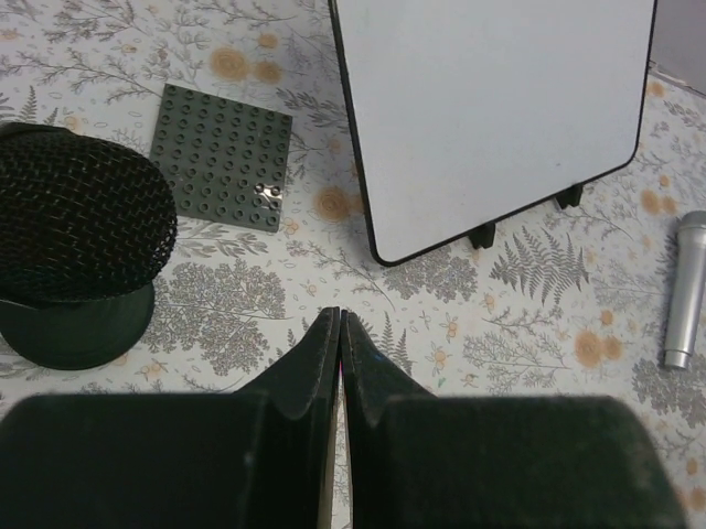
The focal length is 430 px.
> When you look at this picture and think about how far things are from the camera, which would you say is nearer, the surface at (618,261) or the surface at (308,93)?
surface at (308,93)
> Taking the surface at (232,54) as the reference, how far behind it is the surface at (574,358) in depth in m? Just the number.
0.068
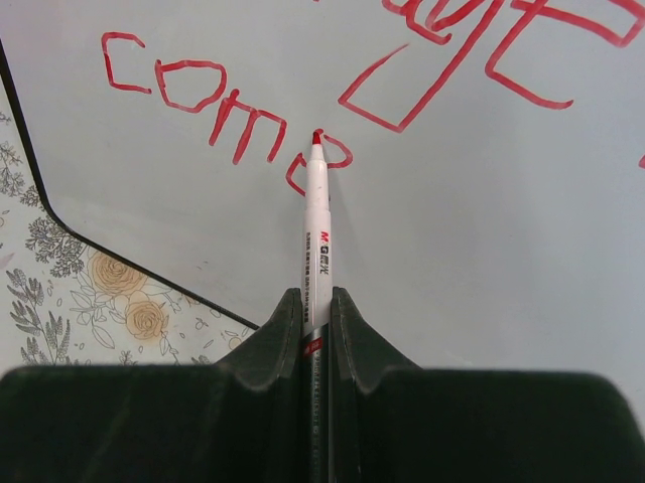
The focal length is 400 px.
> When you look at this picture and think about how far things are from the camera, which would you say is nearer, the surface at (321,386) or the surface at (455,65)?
surface at (321,386)
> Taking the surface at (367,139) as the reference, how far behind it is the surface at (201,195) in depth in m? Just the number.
0.056
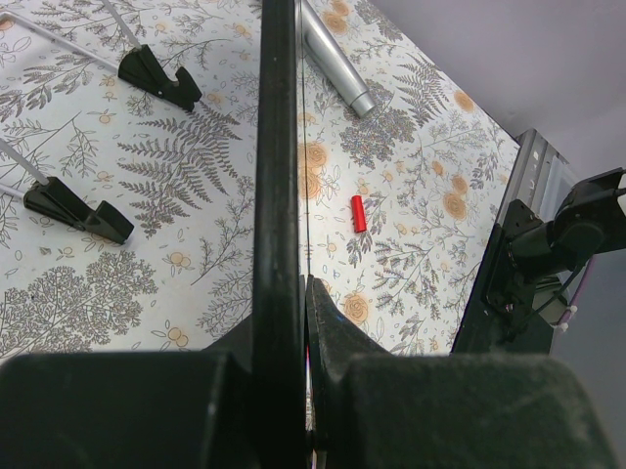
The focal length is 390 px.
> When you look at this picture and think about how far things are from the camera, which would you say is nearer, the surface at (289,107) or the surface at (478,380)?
surface at (478,380)
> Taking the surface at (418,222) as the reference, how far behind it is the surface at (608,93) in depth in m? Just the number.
0.122
